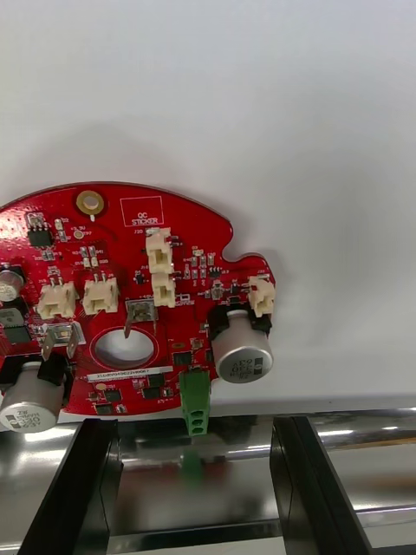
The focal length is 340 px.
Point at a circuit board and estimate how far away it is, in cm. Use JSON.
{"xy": [108, 239], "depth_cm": 8.3}
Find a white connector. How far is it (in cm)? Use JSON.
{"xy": [95, 297], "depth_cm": 8.5}
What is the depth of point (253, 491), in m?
0.124
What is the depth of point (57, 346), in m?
0.102
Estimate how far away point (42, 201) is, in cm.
7.6
